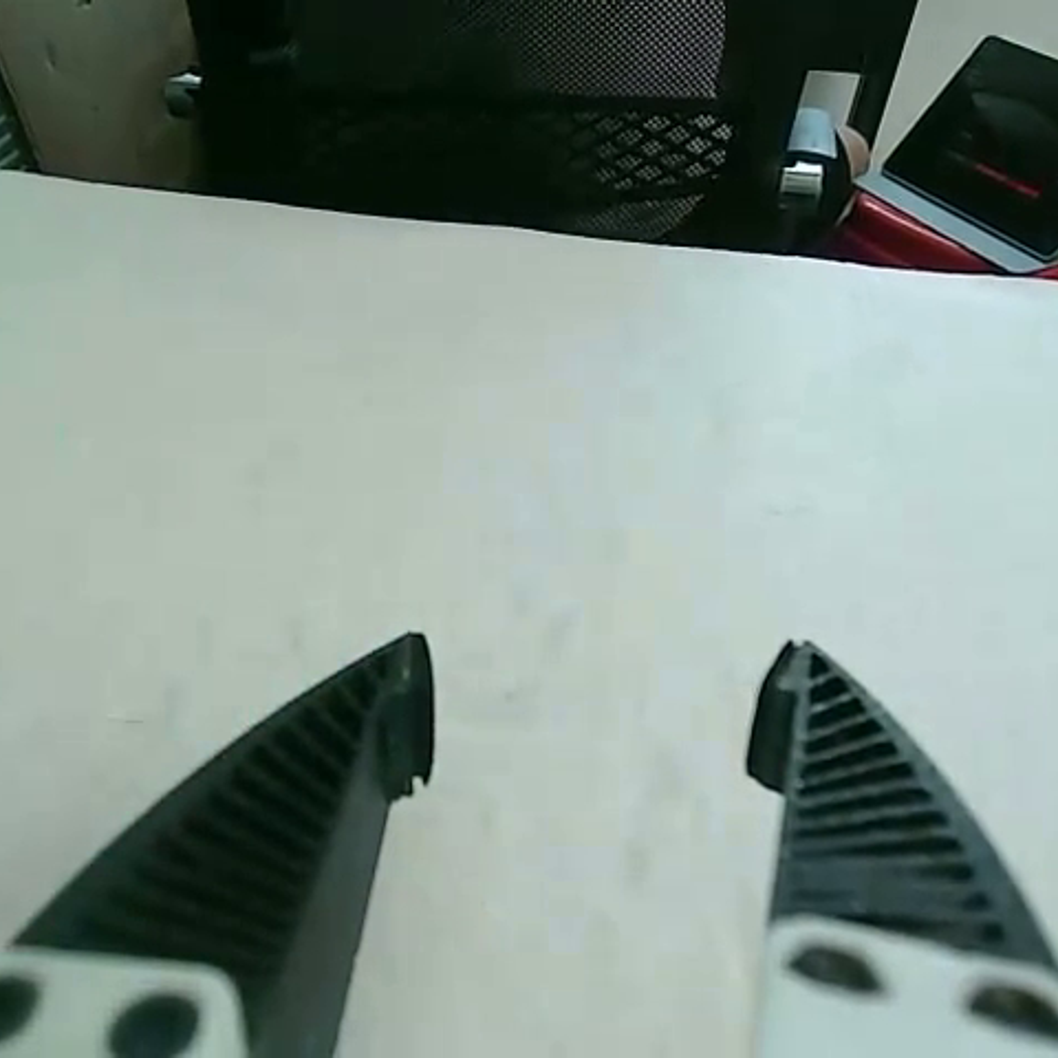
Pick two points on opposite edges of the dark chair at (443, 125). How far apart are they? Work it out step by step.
True span ≈ 40.6 cm
Edges: (203, 125), (790, 125)
Apparent span = 790 − 203 = 587 px
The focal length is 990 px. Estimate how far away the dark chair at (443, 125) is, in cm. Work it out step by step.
Depth = focal length × true span / apparent span = 990 × 40.6 / 587 = 68.5 cm
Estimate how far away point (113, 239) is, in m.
0.41
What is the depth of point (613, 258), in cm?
41.2
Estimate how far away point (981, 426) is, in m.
0.34
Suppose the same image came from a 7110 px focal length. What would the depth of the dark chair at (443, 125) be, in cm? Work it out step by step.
Depth = focal length × true span / apparent span = 7110 × 40.6 / 587 = 491.8 cm
